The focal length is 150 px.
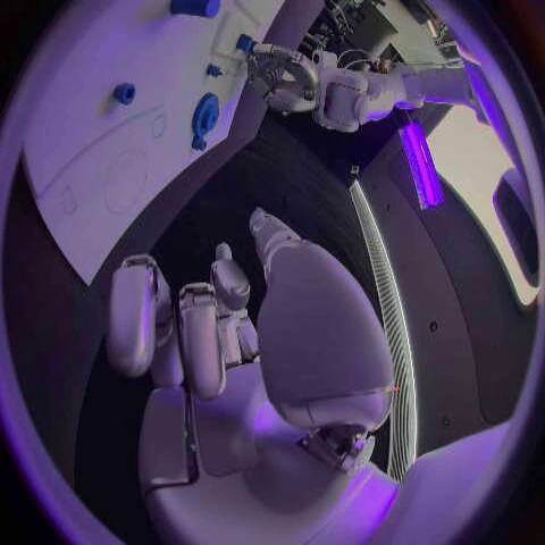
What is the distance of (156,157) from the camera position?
0.476 feet

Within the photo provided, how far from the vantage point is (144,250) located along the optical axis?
0.228 m

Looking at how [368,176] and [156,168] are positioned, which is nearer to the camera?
[156,168]

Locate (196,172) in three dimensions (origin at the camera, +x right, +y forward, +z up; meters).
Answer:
(-0.163, 0.305, 0.187)

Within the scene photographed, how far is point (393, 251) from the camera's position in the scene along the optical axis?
56.05 inches

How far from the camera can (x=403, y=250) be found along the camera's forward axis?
128.9cm

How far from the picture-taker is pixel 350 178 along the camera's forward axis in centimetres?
242.4

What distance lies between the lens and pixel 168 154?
0.168 meters

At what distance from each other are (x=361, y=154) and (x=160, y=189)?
305.9cm

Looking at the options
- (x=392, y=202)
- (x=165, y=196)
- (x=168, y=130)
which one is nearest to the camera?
(x=168, y=130)

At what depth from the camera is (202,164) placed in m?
0.310

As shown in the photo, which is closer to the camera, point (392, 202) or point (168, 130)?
point (168, 130)

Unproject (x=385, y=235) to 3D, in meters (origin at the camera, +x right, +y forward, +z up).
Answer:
(1.478, 1.586, 0.376)

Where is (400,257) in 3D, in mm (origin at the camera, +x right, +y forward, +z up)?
(1451, 1319, 139)

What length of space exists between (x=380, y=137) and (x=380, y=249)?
5.637 ft

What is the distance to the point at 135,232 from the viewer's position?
0.180 meters

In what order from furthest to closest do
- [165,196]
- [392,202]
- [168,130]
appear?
[392,202] > [165,196] > [168,130]

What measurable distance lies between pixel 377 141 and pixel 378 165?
374 mm

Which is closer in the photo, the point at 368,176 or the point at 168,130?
the point at 168,130

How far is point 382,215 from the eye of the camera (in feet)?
5.570

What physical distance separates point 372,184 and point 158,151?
279.1cm

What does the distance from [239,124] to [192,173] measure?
21.9 centimetres

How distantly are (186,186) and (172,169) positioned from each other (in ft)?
0.337
